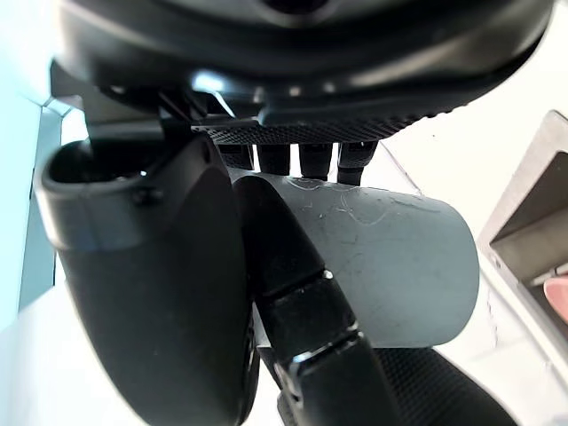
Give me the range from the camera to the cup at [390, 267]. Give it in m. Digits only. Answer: 0.096
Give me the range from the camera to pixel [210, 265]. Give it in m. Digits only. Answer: 0.058
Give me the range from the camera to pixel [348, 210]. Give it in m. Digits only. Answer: 0.099
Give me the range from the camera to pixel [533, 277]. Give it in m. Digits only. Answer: 0.378
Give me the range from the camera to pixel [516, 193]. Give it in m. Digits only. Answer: 0.281
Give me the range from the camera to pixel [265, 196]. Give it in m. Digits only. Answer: 0.082
